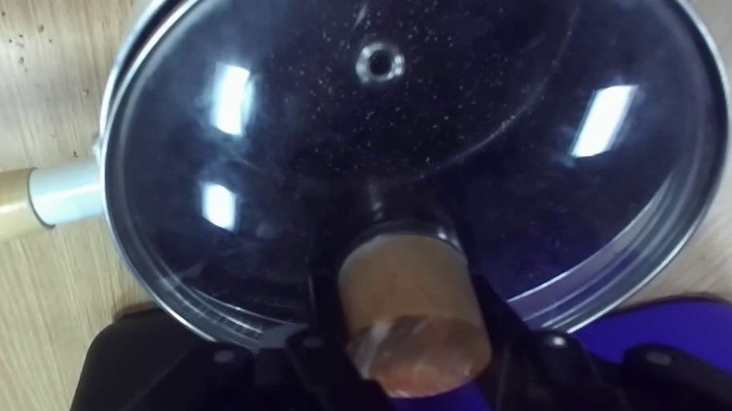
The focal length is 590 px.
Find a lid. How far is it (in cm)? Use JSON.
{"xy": [486, 79], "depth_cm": 14.5}
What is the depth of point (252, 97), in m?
0.147
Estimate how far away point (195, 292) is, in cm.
18.9
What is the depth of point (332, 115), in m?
0.151
